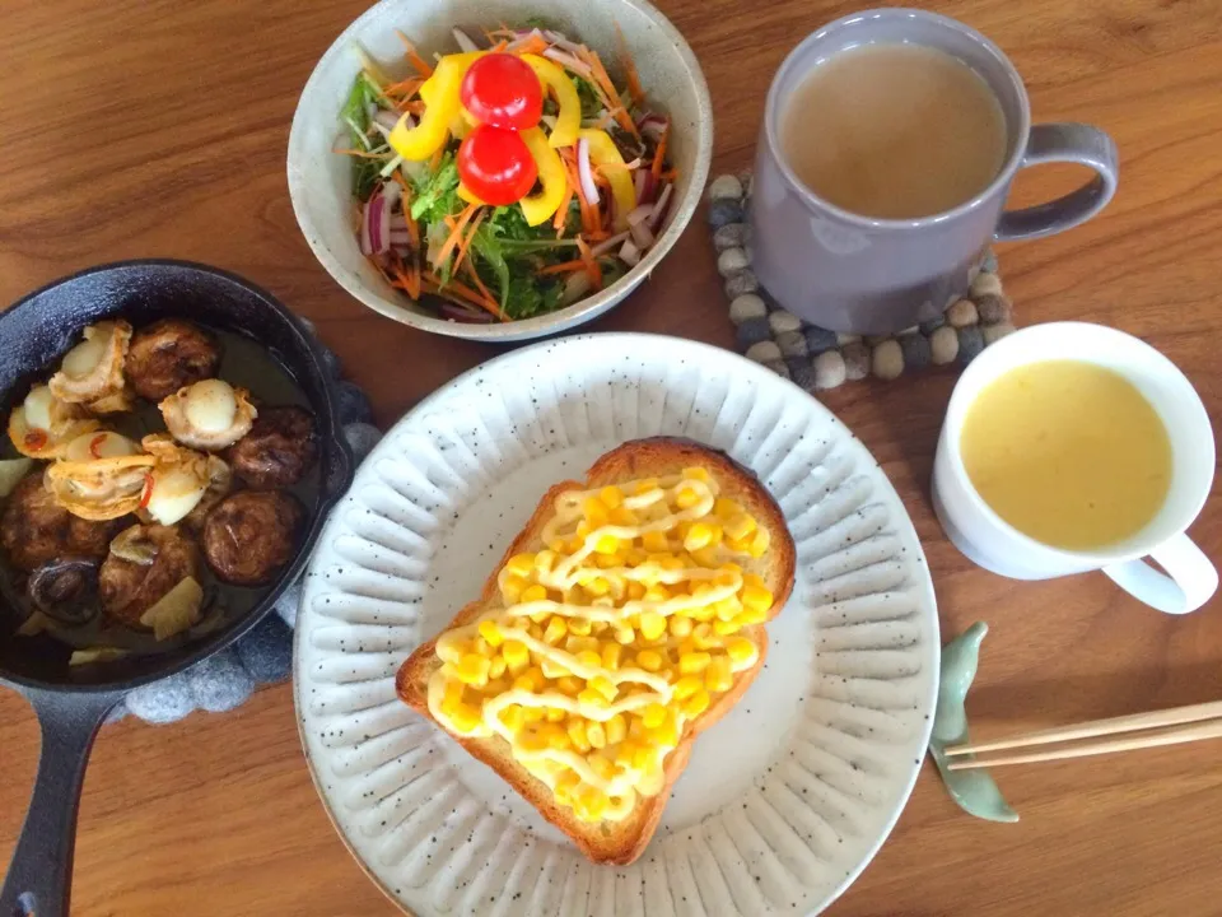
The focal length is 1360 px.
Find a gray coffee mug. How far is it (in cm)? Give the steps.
Position in the image: (922, 248)
Edges: (759, 277), (1090, 126)
Size in the image = √((1090 − 759)² + (277 − 126)²) = 364 px
Real size ≈ 11.3 cm
Depth = focal length × real size / size in the image = 1360 × 11.3 / 364 = 42.2 cm
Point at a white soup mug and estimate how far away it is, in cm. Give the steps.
Position in the image: (1122, 554)
Edges: (969, 368), (1216, 585)
Size in the image = √((1216 − 969)² + (585 − 368)²) = 329 px
Real size ≈ 10.4 cm
Depth = focal length × real size / size in the image = 1360 × 10.4 / 329 = 43.0 cm
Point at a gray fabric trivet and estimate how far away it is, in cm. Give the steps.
Position in the image: (267, 636)
Edges: (176, 720), (367, 399)
Size in the image = √((367 − 176)² + (720 − 399)²) = 374 px
Real size ≈ 12.7 cm
Depth = focal length × real size / size in the image = 1360 × 12.7 / 374 = 46.2 cm
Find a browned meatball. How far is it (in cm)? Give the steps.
Position in the image: (144, 569)
Edges: (102, 608), (185, 535)
Size in the image = √((185 − 102)² + (608 − 535)²) = 111 px
Real size ≈ 3.7 cm
Depth = focal length × real size / size in the image = 1360 × 3.7 / 111 = 45.3 cm
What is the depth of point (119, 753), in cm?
47.3
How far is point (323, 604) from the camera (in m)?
0.453
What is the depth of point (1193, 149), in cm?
50.0
